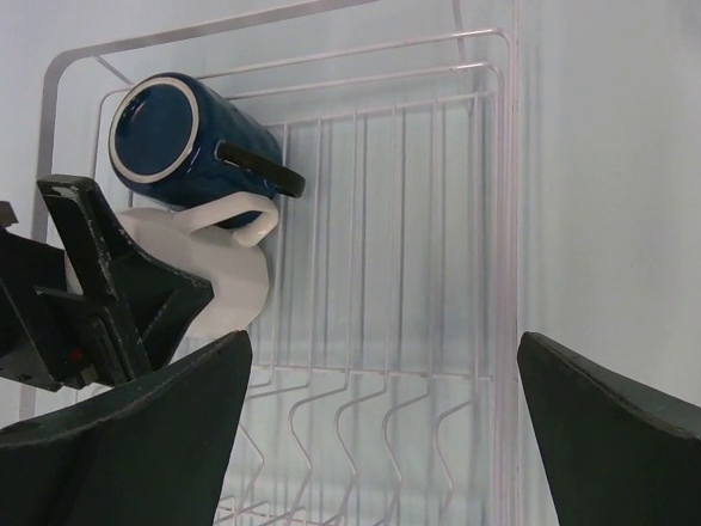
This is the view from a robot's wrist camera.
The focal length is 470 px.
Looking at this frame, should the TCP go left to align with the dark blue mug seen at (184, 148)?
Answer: yep
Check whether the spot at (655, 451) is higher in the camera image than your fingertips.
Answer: nope
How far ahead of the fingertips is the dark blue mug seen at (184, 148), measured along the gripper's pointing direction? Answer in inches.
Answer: about 6.4 in
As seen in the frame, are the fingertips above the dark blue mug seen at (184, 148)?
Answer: nope
